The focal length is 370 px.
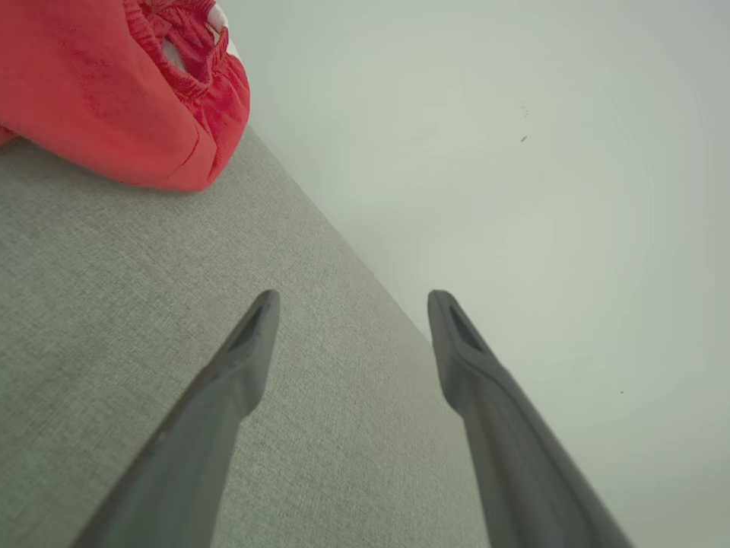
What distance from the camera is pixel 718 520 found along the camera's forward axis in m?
0.932

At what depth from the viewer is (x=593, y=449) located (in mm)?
821

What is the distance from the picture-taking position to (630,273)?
59.5 cm

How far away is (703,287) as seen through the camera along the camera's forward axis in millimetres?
599

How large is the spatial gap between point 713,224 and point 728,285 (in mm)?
123

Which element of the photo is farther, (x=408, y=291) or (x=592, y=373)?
(x=592, y=373)

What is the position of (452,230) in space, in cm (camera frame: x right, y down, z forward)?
(13.3, -6.6, 57.4)

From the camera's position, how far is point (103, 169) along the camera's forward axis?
15.4 cm

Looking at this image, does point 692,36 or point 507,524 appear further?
point 692,36

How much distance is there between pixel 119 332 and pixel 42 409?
0.126ft

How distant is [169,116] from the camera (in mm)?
161

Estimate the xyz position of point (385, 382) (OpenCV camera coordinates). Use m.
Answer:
(0.017, 0.089, 0.312)

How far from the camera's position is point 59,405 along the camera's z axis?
0.408ft

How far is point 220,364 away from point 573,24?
1.774 ft

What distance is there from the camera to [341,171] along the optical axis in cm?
53.3

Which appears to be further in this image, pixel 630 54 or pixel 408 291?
pixel 408 291

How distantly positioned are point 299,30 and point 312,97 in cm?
7.8

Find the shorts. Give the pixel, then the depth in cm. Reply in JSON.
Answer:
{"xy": [53, 76], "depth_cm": 12.4}
